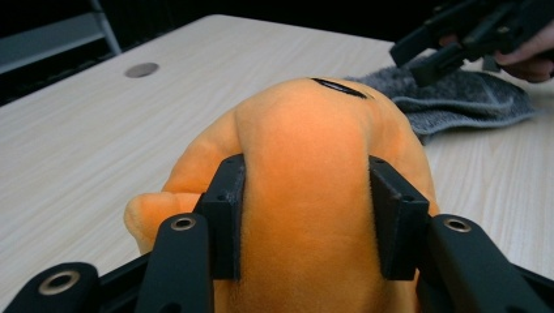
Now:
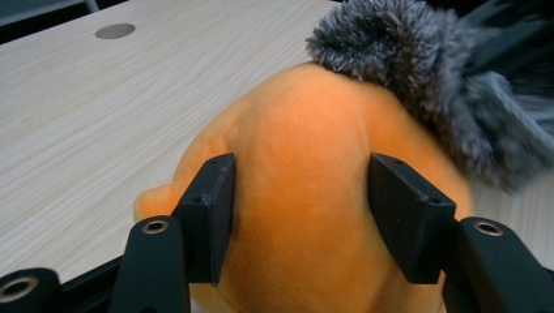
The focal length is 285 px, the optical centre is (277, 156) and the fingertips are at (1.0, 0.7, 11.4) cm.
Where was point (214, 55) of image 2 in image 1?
[229, 88]
